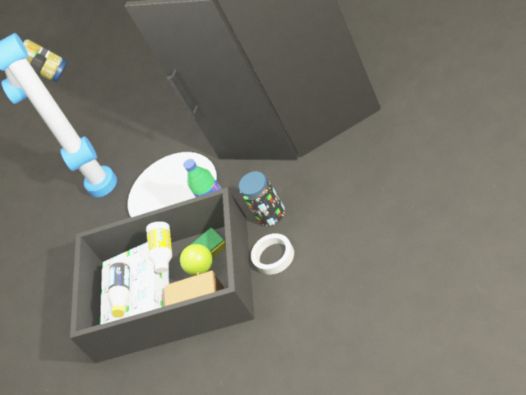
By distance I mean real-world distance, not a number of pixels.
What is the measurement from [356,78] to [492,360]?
77.4cm

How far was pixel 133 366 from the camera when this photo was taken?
235.0 centimetres

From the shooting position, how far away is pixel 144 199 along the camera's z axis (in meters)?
2.656

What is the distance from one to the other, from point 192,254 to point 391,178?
0.498 metres

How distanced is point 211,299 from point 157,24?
24.32 inches

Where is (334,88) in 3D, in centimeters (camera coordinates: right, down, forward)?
(17.2, -26.0, 245.3)

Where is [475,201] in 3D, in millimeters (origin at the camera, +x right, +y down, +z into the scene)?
(473, 8, 2284)

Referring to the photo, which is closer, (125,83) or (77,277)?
(77,277)

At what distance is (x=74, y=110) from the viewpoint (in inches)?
117.90

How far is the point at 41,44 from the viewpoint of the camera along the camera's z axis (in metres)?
3.257

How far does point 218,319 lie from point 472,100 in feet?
2.637

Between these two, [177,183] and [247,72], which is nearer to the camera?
[247,72]

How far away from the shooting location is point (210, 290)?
2306 millimetres

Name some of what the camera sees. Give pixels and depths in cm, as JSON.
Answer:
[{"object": "jar", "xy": [261, 198], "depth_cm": 237.5}]

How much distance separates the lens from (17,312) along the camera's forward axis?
8.485 ft

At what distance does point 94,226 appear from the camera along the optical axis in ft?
8.766

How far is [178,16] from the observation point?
2233 mm

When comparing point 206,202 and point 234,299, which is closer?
point 234,299
